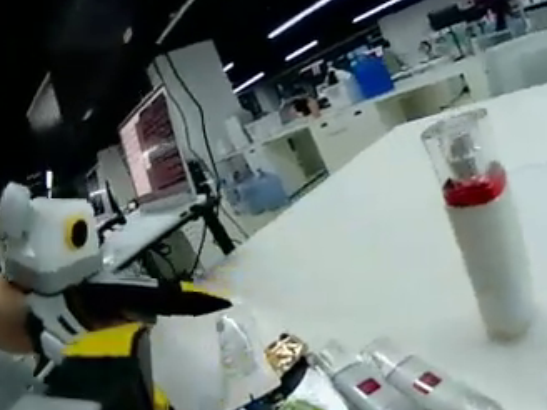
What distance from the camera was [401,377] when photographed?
0.198 m

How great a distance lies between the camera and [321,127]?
121.54 inches

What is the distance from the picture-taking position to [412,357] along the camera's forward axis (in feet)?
0.686

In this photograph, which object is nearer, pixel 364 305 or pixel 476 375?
pixel 476 375

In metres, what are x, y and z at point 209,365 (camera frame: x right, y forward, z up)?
(-0.082, 0.375, -0.187)

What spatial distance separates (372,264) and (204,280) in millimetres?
354

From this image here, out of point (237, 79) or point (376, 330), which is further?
point (237, 79)

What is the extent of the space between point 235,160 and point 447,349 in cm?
415.2

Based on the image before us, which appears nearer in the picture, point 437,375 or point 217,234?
point 437,375

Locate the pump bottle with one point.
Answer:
(484, 224)

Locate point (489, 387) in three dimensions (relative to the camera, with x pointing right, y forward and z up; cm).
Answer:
(13.2, 17.4, -12.6)

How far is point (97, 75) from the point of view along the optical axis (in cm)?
60.8

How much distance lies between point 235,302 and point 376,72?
2.745 m

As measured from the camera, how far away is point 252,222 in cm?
367.2

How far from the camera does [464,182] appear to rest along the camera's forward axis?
18.0 cm

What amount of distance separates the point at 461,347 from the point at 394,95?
2.580 meters

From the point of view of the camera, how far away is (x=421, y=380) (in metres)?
0.186

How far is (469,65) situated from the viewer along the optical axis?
6.771 feet
